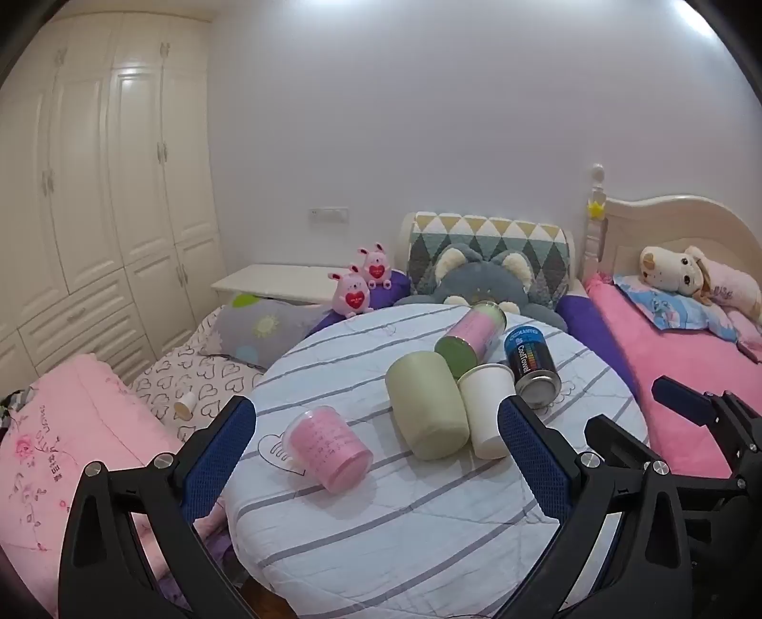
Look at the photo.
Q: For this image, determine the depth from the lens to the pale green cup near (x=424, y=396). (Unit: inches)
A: Somewhere near 10.9 inches.
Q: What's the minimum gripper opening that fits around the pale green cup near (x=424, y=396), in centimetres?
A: Somewhere near 7.2 centimetres.
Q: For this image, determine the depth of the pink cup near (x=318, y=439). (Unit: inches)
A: About 9.5 inches from the camera.
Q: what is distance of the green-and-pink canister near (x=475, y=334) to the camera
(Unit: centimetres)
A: 37.9 centimetres from the camera.
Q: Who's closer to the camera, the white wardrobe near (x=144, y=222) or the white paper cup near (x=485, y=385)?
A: That would be the white paper cup.
